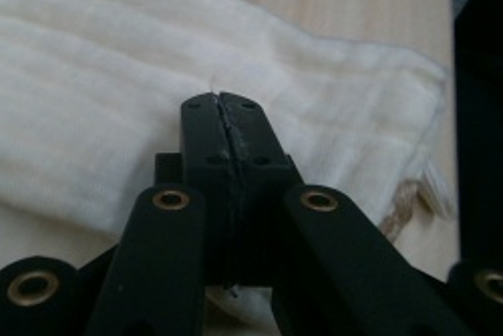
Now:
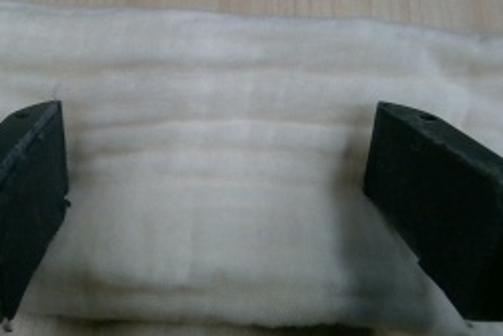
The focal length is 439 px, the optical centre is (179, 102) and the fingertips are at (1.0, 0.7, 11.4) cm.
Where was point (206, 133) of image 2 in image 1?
[41, 37]
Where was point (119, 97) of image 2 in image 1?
out of view
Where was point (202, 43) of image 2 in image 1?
out of view
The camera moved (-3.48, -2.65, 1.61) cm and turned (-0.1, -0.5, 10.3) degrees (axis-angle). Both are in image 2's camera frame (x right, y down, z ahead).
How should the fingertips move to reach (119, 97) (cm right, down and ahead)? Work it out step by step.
Match in image 1: out of view, so can't triangulate
Estimated depth ≈ 11.9 cm
Right of the camera = (x - centre x) * depth / focal length = (119 - 179) * 11.9 / 439 = -1.6 cm
Down from the camera = (y - centre y) * depth / focal length = (97 - 102) * 11.9 / 439 = -0.1 cm
Offset = (right, down, depth) - fingertips = (-1.6, -0.1, 11.9) - (1.0, 0.7, 11.4) = (-2.6, -0.8, 0.5) cm
Between the fingers? maybe
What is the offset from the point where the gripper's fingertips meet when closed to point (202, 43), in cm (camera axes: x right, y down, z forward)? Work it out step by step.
Match in image 1: out of view, so can't triangulate
Estimated depth ≈ 12.7 cm
Right of the camera = (x - centre x) * depth / focal length = (202 - 179) * 12.7 / 439 = 0.7 cm
Down from the camera = (y - centre y) * depth / focal length = (43 - 102) * 12.7 / 439 = -1.7 cm
Offset = (right, down, depth) - fingertips = (0.7, -1.7, 12.7) - (1.0, 0.7, 11.4) = (-0.3, -2.4, 1.3) cm
Between the fingers? no
